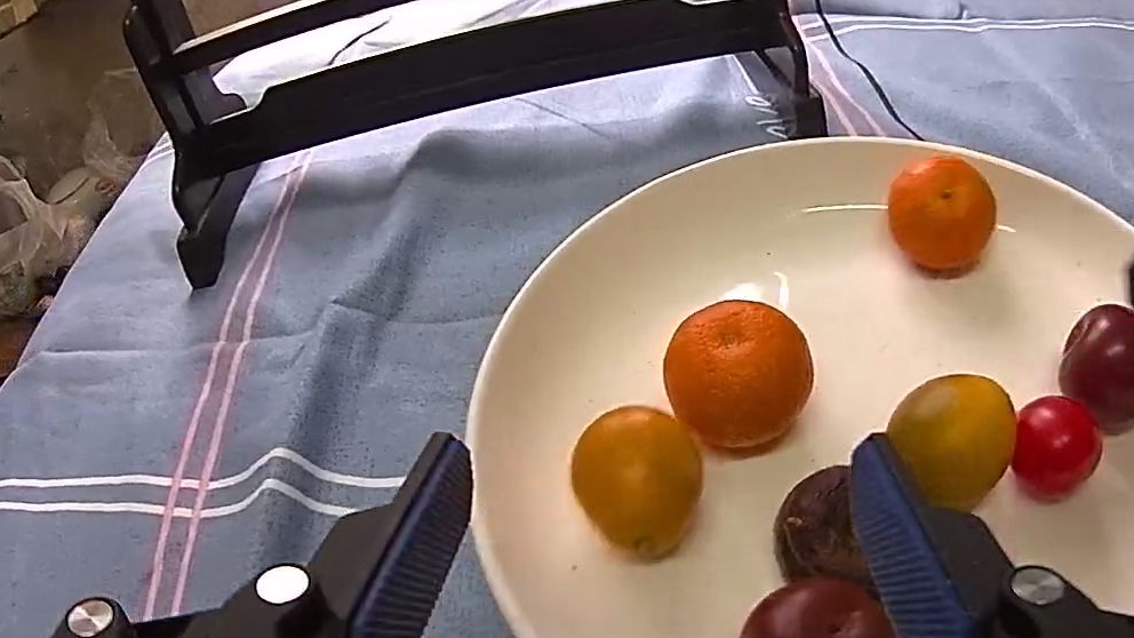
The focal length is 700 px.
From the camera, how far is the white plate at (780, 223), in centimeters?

Approx. 28 cm.

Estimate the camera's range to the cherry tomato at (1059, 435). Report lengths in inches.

Approx. 7 in.

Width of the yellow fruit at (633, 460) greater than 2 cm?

Yes.

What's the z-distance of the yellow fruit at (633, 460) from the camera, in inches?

Approx. 7 in.

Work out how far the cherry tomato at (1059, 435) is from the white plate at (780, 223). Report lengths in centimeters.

Approx. 14 cm.

